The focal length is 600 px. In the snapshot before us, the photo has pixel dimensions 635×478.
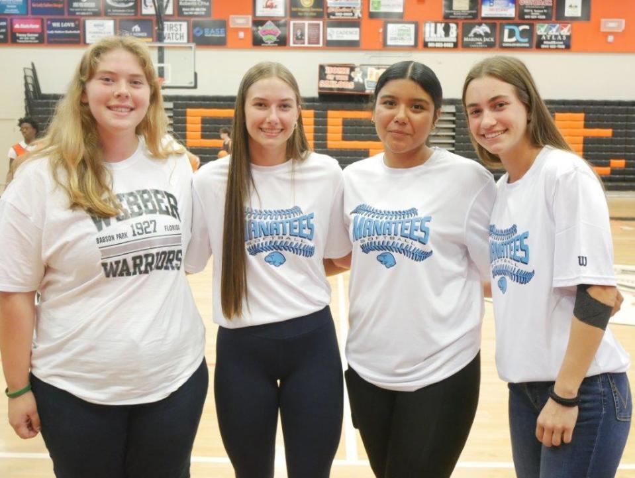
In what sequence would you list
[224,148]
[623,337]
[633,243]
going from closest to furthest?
[623,337] < [633,243] < [224,148]

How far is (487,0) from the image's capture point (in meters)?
13.2

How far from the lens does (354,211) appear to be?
1.96m

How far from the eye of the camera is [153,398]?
1682 mm

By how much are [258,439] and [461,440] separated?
25.7 inches

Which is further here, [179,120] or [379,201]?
[179,120]

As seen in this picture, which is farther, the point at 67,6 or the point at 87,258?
the point at 67,6

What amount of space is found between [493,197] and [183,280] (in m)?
1.00

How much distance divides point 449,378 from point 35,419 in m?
1.21

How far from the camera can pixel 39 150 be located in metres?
1.69

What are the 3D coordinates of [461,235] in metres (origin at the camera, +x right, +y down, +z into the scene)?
(0.45, -0.01, 1.86)

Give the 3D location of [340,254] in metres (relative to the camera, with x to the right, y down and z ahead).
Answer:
(0.08, 0.06, 2.11)

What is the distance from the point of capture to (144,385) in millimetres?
1664

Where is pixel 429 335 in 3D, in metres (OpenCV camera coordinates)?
(0.34, 0.30, 1.84)

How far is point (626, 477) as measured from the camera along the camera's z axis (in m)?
2.75

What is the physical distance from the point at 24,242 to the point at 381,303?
1.04 meters

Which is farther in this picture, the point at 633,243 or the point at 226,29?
the point at 226,29

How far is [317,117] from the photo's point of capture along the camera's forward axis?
13.5 metres

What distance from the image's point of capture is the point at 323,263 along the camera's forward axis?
7.11 feet

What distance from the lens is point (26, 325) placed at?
1.66 meters

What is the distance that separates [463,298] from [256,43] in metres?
12.6

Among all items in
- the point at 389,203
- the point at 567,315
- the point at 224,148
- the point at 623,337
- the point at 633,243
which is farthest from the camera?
the point at 224,148

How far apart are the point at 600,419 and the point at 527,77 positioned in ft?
3.06
